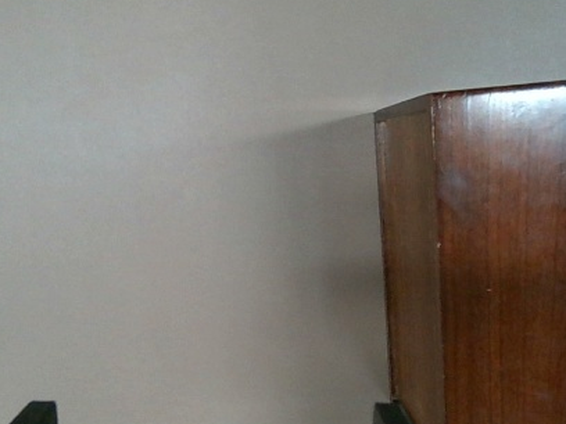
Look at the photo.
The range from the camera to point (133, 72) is 59.8 cm.
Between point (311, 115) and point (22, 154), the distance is 33.4 cm.
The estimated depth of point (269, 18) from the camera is 59.7 cm.
